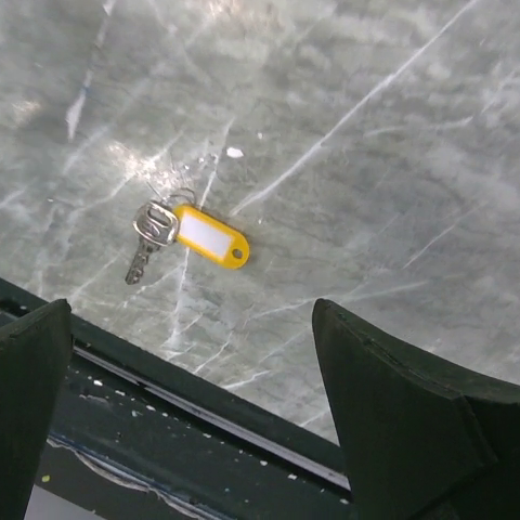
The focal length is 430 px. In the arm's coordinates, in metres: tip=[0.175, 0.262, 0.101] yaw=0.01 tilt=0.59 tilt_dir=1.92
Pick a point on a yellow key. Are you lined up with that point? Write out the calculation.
Yellow key: pixel (202, 233)
Where the gripper would land: (230, 245)
Gap right in the image ≈ -0.016 m
Gap up in the image ≈ 0.005 m
Image right, in the arm's axes = (cos(yaw), sin(yaw)) = (cos(0.01), sin(0.01)) = (1.000, 0.010)
Image up, in the arm's axes = (-sin(yaw), cos(yaw)) = (-0.010, 1.000)
Move = gap right · image right + gap up · image up = -0.016 · (1.000, 0.010) + 0.005 · (-0.010, 1.000) = (-0.016, 0.005) m
Goal = tip + move = (0.175, 0.262) + (-0.016, 0.005) = (0.159, 0.267) m
Length of the move = √((-0.016)² + 0.005²) = 0.017 m
Lined up (within 0.02 m)? 0.017 < 0.02, so yes
